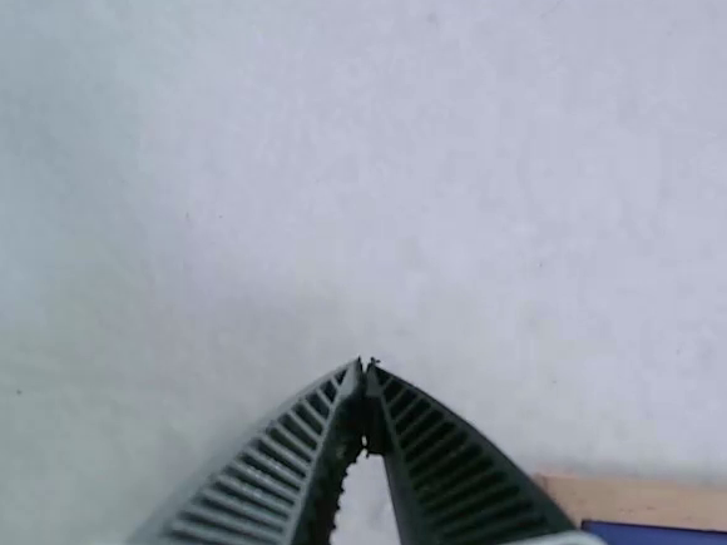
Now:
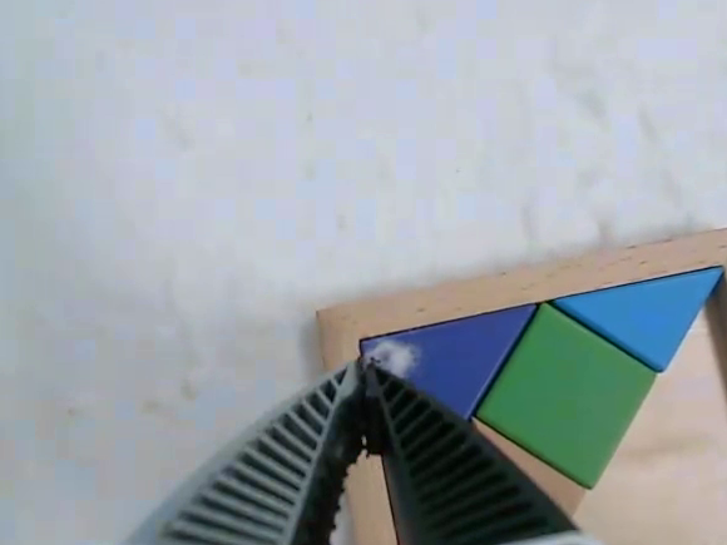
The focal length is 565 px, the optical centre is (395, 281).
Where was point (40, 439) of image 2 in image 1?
hidden
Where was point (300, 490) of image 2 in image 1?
on the gripper
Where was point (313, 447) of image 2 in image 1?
on the gripper
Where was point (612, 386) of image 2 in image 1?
out of view
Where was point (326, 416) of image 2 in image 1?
on the gripper
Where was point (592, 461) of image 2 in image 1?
out of view
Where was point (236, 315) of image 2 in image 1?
hidden
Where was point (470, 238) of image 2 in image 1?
[708, 441]
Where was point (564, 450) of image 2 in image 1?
out of view
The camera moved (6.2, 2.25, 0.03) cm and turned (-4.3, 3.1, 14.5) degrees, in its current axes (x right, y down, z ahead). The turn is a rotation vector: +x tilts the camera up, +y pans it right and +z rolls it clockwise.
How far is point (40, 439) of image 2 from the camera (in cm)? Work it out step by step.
Same point in image 1: hidden, so can't triangulate
Depth ≈ 14.9 cm
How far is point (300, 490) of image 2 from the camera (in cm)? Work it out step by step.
Same point in image 1: it moves with the camera, so can't triangulate
Depth ≈ 8.9 cm
